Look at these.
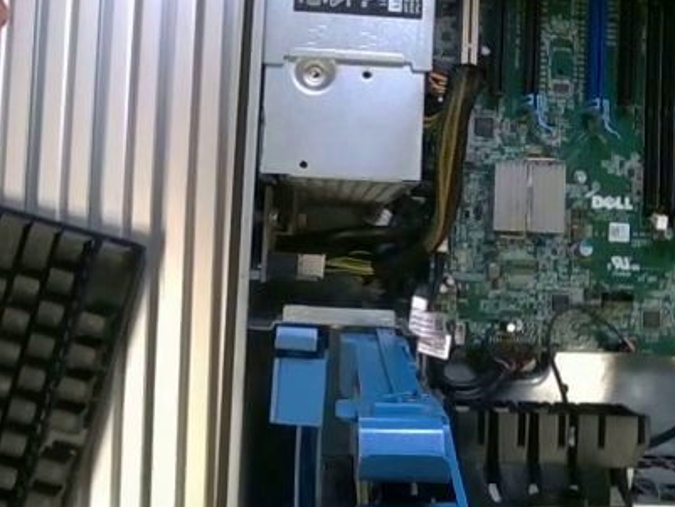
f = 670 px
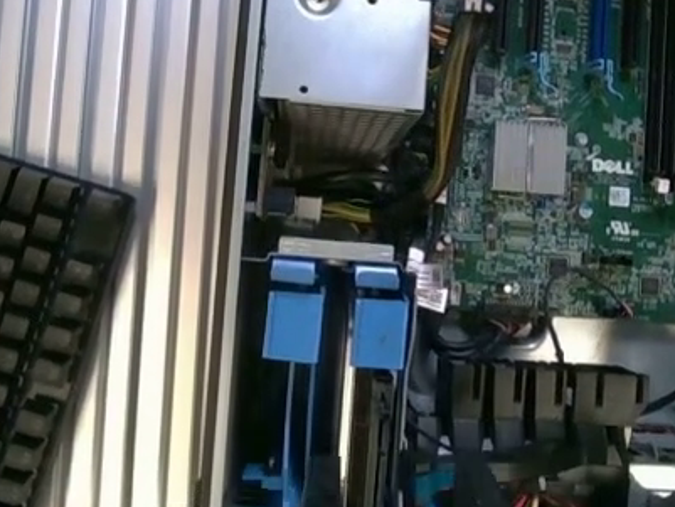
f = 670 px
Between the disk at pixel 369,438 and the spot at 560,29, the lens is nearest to the disk at pixel 369,438.
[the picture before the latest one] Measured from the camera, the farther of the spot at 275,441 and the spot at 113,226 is the spot at 113,226.
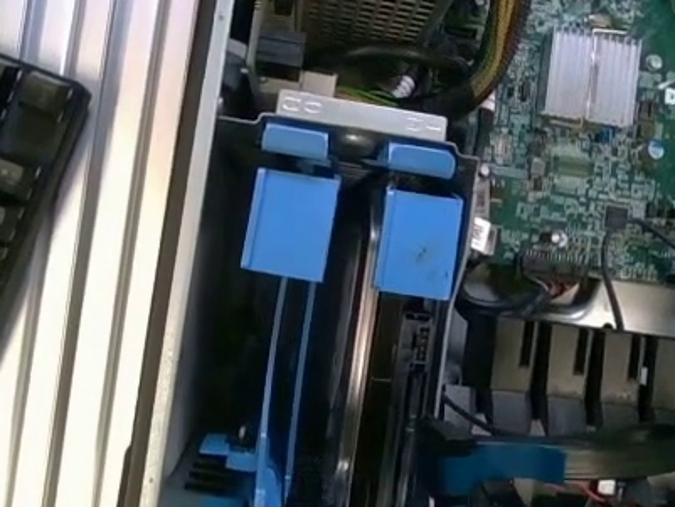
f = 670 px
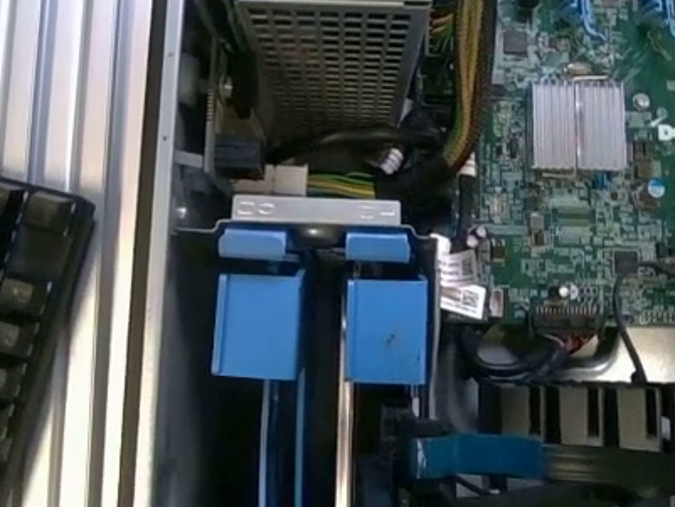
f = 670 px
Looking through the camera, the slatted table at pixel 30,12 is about 345 millimetres away.
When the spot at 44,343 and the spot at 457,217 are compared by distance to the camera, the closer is the spot at 457,217.
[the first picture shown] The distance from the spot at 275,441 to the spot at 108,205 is 206 millimetres.
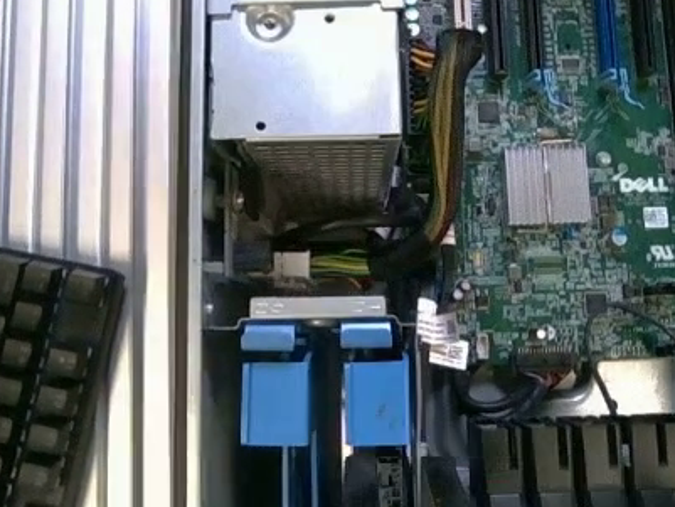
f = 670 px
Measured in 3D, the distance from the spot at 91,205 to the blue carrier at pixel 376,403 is 245 millimetres.
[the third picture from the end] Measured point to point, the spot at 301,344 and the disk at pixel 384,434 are 41 millimetres apart.
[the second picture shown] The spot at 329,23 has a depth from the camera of 243 millimetres.
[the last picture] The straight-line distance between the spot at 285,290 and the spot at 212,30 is 105 millimetres.
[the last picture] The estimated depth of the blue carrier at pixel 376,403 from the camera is 211 millimetres.
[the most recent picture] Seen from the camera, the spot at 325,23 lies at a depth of 215 millimetres.
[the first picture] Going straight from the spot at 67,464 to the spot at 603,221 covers 347 millimetres.
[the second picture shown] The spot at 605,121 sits 395 millimetres from the camera.
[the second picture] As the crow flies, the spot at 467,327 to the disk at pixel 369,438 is 159 millimetres.
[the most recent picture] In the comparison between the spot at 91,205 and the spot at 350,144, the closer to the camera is the spot at 350,144.
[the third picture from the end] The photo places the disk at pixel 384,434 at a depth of 175 millimetres.
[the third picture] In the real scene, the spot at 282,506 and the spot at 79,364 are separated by 172 millimetres, point to point.
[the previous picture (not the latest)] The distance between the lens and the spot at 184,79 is 170 millimetres.
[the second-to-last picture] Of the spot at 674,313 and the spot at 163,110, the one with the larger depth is the spot at 674,313.
